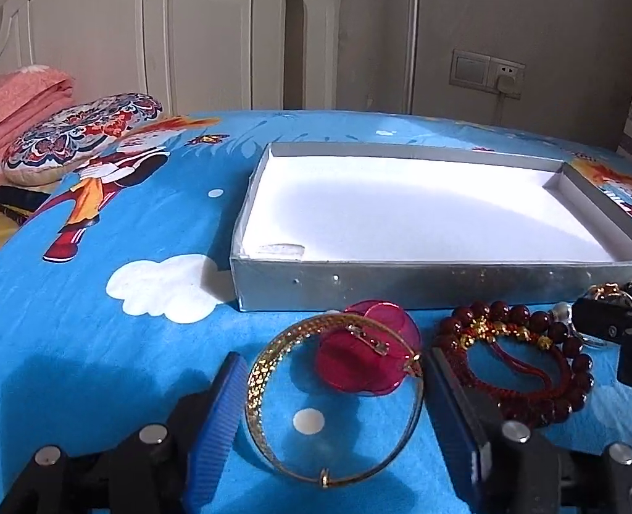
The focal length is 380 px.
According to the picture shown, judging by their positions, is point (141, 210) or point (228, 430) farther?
point (141, 210)

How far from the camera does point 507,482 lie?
5.9 cm

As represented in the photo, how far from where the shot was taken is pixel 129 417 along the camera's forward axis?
140 mm

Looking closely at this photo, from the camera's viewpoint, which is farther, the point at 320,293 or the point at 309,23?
the point at 309,23

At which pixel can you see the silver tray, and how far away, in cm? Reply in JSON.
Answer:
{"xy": [399, 283], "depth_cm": 18.3}

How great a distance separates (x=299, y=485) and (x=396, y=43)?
35.04 inches

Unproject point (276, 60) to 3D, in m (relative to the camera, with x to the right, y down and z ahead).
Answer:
(-0.097, -0.464, 0.816)

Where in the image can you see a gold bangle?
(334, 403)

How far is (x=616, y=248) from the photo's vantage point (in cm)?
24.3

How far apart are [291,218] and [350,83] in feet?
2.326

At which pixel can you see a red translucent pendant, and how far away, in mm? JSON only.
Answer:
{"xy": [368, 354], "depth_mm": 142}

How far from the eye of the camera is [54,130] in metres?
0.594

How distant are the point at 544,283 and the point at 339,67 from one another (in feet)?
2.633

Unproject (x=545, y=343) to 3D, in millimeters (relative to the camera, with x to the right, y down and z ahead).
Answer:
(117, 44, 166)

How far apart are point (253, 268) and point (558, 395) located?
0.512ft

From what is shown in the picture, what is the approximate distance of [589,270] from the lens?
18.1 centimetres

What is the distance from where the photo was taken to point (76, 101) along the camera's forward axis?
3.236ft

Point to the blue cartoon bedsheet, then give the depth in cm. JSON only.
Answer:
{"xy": [90, 341], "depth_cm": 17.4}

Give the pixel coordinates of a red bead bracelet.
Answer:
(516, 360)

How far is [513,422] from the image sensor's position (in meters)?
0.071

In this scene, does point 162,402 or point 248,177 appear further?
point 248,177

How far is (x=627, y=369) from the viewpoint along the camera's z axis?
0.102m
